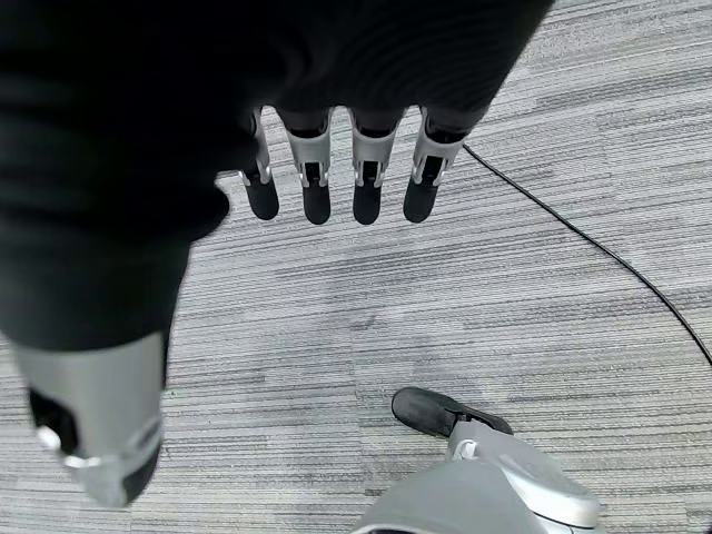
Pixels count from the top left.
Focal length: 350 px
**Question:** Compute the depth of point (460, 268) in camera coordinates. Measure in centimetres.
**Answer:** 59.9 centimetres

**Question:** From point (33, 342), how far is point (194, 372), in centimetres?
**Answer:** 70.2 centimetres

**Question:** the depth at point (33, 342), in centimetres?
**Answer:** 6.0 centimetres

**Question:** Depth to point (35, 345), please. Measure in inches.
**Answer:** 2.4 inches

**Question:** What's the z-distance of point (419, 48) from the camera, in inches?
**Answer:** 2.7 inches

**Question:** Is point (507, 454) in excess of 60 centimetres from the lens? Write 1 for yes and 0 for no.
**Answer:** 0

